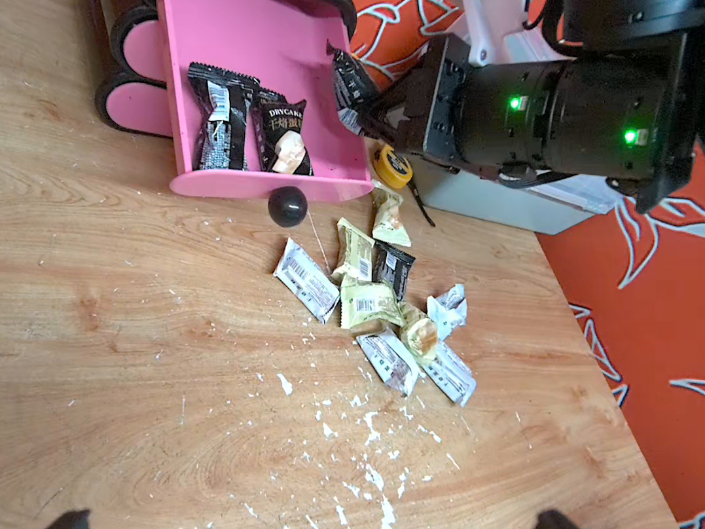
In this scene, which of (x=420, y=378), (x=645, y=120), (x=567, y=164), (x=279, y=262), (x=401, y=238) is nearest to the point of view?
(x=645, y=120)

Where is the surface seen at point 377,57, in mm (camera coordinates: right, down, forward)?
(35, -309, 725)

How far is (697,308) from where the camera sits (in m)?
0.736

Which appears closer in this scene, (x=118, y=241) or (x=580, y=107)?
(x=580, y=107)

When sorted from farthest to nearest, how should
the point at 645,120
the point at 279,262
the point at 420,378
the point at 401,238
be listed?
the point at 401,238 → the point at 420,378 → the point at 279,262 → the point at 645,120

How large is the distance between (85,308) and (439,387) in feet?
1.185

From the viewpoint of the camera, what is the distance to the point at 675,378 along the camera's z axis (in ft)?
2.438

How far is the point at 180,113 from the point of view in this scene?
10.80 inches

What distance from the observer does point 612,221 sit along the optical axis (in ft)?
2.753

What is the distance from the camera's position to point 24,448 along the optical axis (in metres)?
0.234

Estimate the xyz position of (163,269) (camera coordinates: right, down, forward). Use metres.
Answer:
(-0.157, 0.004, 0.348)

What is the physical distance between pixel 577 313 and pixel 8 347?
2.868 ft

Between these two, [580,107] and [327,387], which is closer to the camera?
[580,107]

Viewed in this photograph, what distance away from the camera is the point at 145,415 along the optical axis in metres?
0.285

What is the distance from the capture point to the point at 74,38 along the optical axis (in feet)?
1.334

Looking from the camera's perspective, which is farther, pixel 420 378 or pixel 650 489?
pixel 650 489

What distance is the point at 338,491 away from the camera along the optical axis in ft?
1.157

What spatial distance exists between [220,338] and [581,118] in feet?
0.919

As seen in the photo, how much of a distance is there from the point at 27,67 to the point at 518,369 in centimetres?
63.0

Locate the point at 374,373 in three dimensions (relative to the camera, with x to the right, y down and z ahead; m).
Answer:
(0.020, 0.103, 0.444)

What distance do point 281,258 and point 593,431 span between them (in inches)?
20.40

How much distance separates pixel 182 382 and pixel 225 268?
110 millimetres

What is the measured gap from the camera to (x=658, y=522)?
643 millimetres
